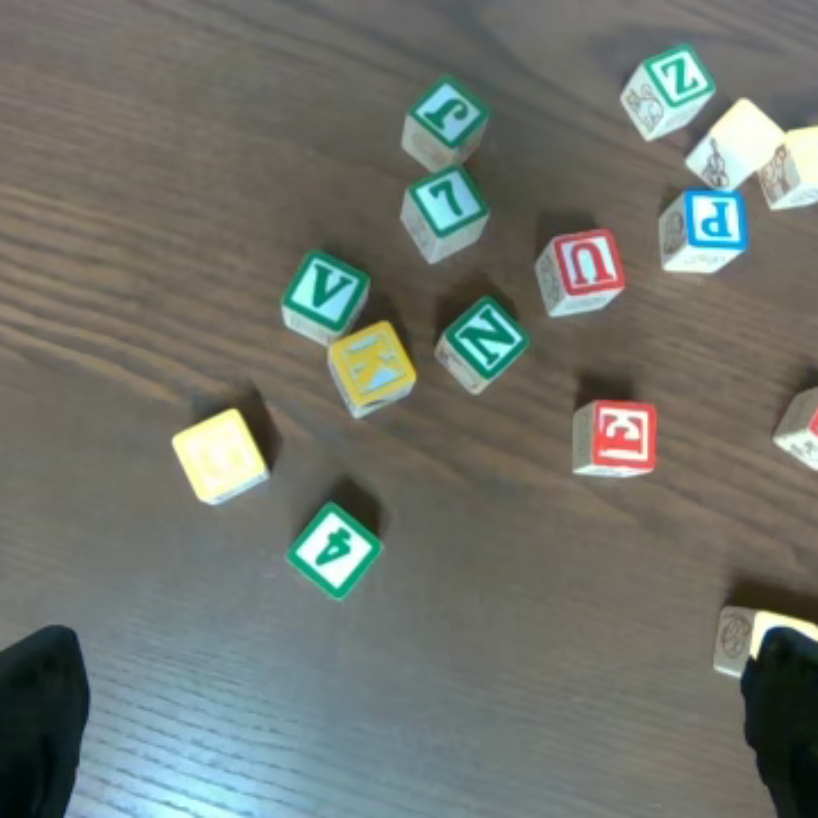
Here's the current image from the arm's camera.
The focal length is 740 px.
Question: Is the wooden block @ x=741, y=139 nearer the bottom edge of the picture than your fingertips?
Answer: No.

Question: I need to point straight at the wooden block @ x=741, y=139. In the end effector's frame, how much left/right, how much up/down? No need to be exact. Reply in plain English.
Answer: Move the gripper 16 cm to the right and 3 cm up.

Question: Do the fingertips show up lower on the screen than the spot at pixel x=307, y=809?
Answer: No.

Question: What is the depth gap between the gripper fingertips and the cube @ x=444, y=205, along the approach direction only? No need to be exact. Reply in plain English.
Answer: Looks like 28 cm.

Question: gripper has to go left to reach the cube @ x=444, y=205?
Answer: No.

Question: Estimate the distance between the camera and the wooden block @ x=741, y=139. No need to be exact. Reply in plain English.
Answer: The depth is 36 cm.

